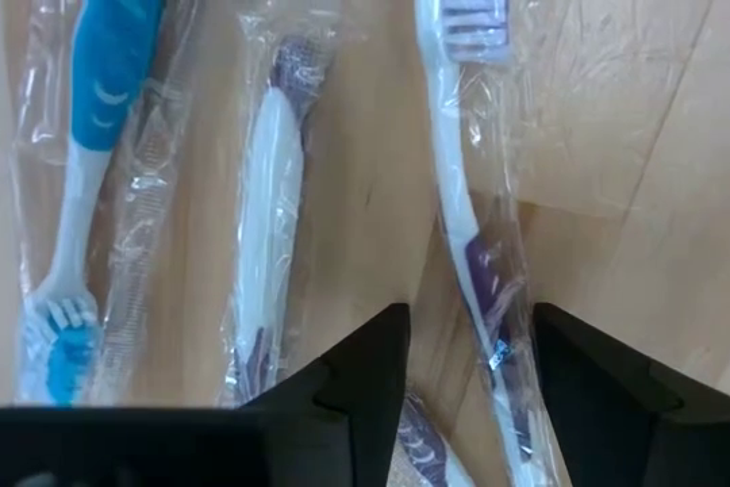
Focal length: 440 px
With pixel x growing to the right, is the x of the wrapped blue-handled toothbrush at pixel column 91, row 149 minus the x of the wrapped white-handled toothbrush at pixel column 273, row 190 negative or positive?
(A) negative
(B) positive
A
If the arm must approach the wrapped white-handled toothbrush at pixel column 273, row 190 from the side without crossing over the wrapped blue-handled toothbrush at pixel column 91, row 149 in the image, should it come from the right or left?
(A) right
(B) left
A
